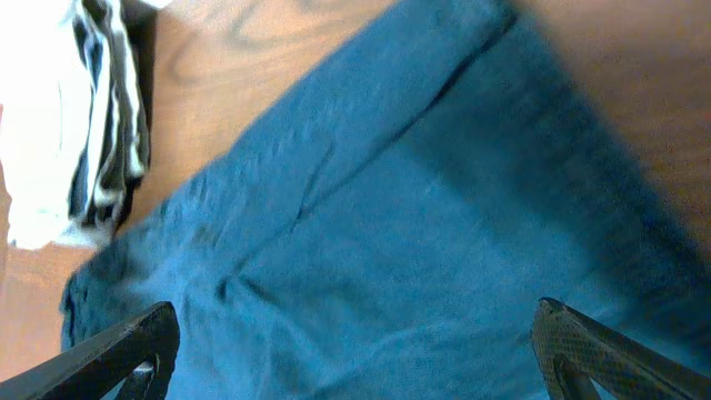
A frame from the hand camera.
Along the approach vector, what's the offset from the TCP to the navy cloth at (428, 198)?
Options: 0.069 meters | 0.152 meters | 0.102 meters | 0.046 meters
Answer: 0.102 meters
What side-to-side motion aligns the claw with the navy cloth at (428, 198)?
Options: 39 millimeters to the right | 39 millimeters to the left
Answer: 39 millimeters to the right
